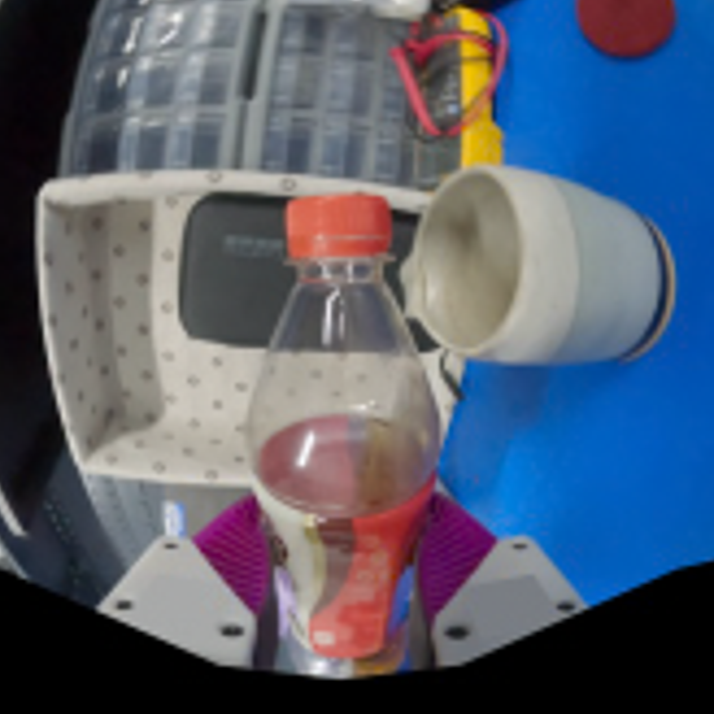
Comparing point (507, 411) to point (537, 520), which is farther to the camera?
point (507, 411)

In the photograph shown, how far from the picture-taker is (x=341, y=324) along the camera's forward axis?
0.300ft

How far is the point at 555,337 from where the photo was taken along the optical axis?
0.119 metres

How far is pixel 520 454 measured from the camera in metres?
0.247

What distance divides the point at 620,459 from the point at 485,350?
11.8 centimetres

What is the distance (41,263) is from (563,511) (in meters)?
0.394

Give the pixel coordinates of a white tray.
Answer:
[150,319]

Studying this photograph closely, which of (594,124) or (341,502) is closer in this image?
(341,502)

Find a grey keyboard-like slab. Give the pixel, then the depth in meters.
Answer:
(245, 23), 0.231 meters

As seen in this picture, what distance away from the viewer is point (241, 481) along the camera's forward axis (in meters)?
0.305

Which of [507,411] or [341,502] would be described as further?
[507,411]

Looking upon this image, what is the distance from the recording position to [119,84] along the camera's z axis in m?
0.223

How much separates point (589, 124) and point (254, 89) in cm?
27.1

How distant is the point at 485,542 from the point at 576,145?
223 mm

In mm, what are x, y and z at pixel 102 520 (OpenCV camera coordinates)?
(-532, 358, 613)

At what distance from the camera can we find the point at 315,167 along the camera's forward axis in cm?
30.7

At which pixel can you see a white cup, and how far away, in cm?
(542, 267), 10.5 cm

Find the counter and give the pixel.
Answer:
(659,198)

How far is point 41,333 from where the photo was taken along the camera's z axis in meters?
0.345

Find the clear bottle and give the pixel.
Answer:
[341,437]

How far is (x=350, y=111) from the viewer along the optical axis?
0.294 meters

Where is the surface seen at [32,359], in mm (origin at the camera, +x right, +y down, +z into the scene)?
(-378, 10, 322)
